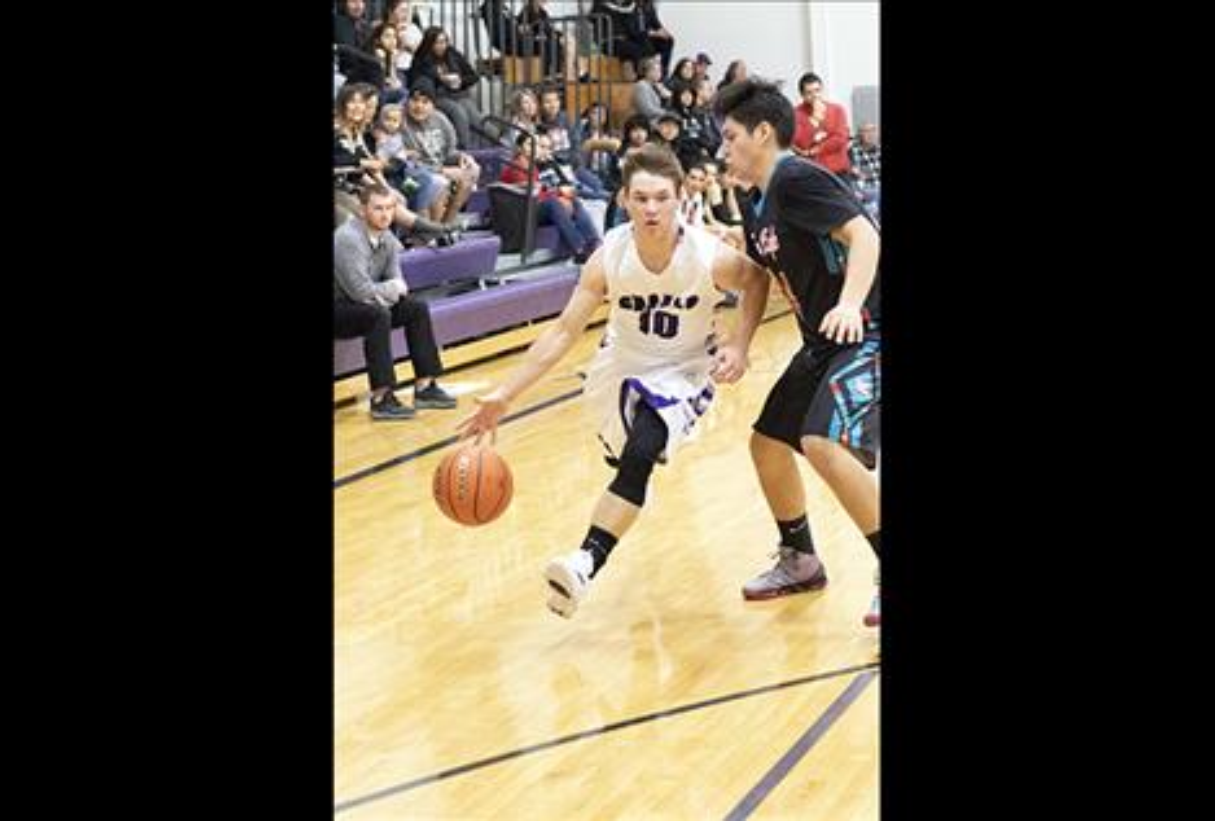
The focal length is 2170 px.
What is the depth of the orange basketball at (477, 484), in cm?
568.0
